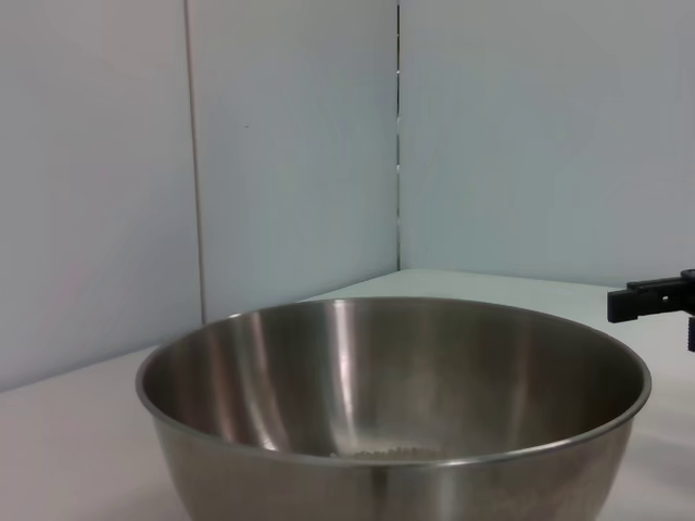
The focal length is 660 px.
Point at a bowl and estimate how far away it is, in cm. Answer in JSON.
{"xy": [351, 409], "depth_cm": 39.1}
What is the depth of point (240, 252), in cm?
72.5
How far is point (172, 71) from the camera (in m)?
0.625
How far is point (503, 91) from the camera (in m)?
0.865
